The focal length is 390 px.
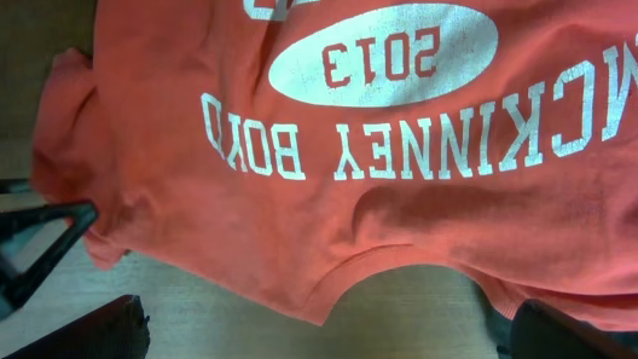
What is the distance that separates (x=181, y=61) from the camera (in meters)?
0.279

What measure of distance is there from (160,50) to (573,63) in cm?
26.1

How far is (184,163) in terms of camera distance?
0.313m

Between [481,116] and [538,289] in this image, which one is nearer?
[481,116]

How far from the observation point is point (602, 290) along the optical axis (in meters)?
0.237

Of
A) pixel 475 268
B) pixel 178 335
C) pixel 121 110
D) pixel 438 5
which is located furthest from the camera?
pixel 178 335

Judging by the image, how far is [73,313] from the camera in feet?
1.320

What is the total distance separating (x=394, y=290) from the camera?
0.313 metres

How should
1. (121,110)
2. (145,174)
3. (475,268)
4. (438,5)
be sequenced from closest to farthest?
(438,5) → (475,268) → (121,110) → (145,174)

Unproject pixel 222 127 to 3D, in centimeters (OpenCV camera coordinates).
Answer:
(-6.9, -3.8, 28.5)

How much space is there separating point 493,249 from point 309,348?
0.187 metres

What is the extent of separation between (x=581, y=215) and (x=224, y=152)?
24.0 cm

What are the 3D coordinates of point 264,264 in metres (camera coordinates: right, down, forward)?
(-0.044, 0.069, 0.321)

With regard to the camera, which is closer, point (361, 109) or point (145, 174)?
point (361, 109)

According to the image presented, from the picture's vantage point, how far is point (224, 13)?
0.252m

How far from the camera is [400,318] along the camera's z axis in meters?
0.319

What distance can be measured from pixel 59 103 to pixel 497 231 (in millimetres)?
344

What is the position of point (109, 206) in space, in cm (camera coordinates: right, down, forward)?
(-17.8, 2.3, 33.7)

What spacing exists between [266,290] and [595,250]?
0.236 m

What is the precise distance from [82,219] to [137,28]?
14.2 cm

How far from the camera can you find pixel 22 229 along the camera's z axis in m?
0.261

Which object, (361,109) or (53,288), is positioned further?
(53,288)

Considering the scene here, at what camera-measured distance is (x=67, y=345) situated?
0.069 meters
